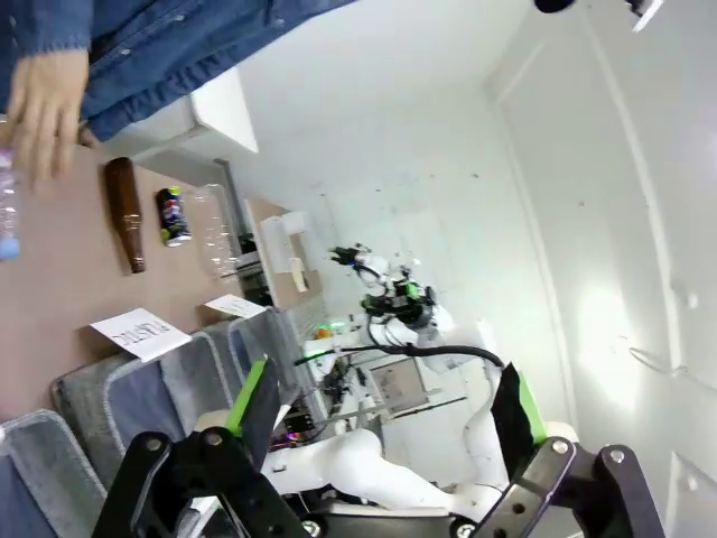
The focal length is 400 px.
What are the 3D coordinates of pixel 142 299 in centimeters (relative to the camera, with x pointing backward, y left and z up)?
(-63.7, 39.3, -1.9)

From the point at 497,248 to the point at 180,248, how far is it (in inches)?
125.58

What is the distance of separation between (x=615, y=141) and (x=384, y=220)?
6.988 feet

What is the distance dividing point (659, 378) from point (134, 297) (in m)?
2.654

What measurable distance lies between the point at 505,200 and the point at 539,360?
153.9cm

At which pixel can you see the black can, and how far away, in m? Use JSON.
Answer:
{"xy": [169, 214], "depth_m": 0.771}

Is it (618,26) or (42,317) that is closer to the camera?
(42,317)

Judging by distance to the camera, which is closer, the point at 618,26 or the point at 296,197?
the point at 618,26

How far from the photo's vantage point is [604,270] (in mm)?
2443

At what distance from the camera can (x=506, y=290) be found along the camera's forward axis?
356.9cm

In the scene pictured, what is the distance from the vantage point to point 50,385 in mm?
377

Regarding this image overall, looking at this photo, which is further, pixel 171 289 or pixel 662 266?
pixel 662 266

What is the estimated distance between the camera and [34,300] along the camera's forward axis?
386 millimetres

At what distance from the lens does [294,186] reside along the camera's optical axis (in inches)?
143.66

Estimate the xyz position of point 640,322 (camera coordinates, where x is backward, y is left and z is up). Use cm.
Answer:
(-212.9, -171.3, -20.9)

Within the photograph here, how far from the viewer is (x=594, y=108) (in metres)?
2.009

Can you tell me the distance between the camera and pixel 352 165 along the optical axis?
360.5 centimetres

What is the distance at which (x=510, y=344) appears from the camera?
3590 millimetres
